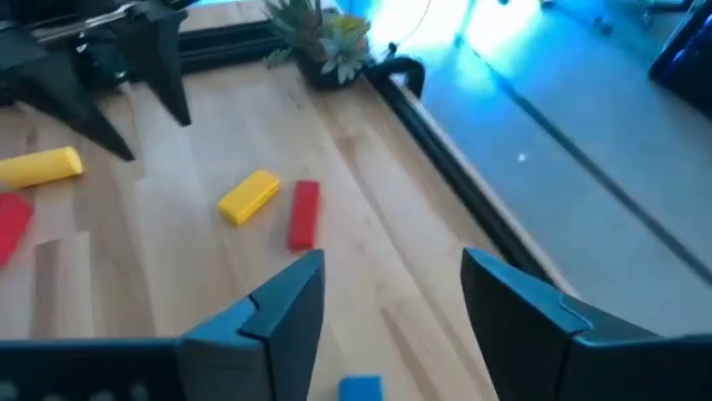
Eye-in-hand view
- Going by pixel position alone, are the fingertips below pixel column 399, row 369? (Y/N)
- N
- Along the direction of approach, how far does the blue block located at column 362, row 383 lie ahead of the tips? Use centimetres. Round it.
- about 10 centimeters
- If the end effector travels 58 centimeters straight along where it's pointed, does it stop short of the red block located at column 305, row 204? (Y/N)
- N
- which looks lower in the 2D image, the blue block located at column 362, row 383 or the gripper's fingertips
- the blue block located at column 362, row 383
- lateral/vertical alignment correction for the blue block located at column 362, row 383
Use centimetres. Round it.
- left by 1 centimeter / down by 16 centimeters
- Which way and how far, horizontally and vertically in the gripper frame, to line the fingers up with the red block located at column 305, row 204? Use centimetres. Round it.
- left by 7 centimeters, down by 8 centimeters
